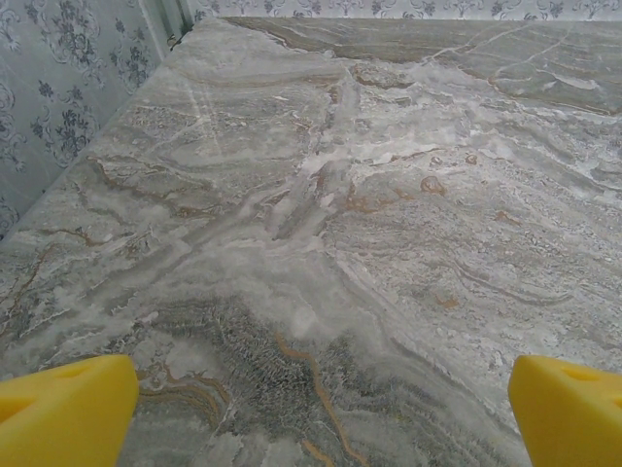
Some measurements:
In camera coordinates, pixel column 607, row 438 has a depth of 6.2 centimeters.
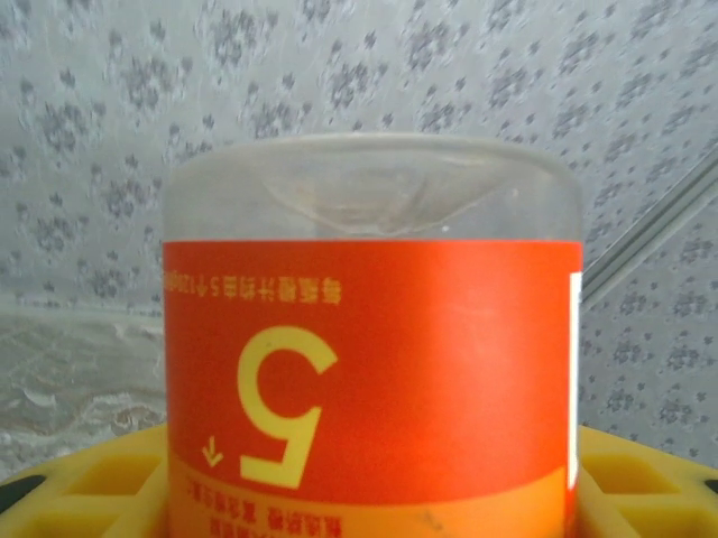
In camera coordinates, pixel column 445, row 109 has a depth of 49.2 centimeters.
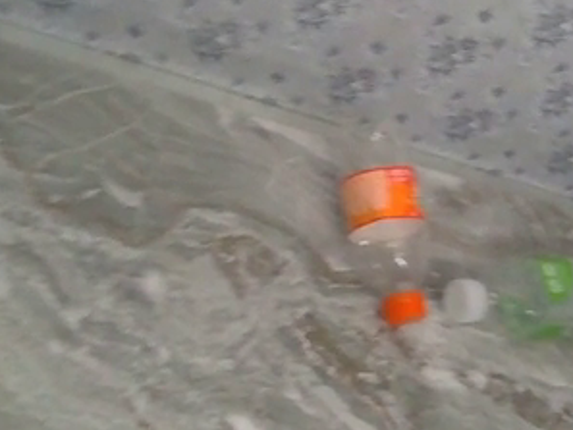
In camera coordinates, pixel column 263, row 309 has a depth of 52.4 centimeters.
